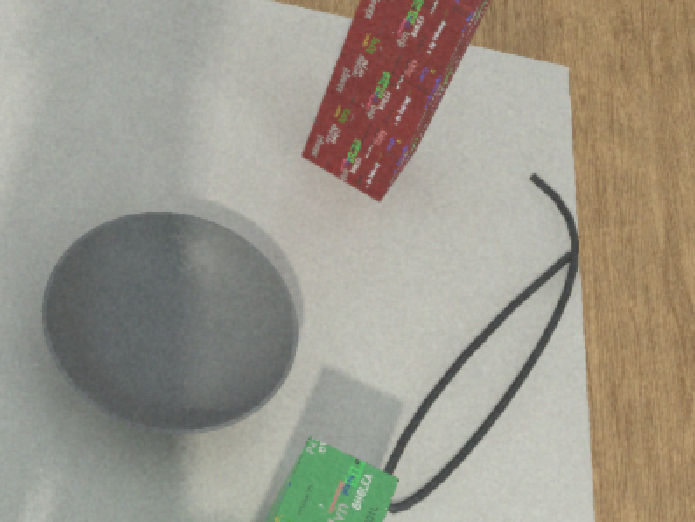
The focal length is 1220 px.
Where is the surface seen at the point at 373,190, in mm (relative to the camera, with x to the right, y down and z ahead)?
(19, -53, 918)

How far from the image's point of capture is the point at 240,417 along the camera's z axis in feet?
2.46

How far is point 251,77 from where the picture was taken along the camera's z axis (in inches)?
37.91

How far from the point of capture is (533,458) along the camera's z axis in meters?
0.84

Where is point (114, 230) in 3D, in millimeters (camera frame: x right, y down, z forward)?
(-156, -21, 809)

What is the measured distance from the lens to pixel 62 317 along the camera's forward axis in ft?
2.54

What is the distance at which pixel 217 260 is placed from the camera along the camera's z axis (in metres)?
0.83

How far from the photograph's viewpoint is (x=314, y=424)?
0.81 metres

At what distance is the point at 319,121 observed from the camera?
895 mm

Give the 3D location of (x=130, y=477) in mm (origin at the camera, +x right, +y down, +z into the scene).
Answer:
(-135, 135, 748)

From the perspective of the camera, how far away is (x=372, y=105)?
0.86 m

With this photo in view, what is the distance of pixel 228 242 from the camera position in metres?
0.83
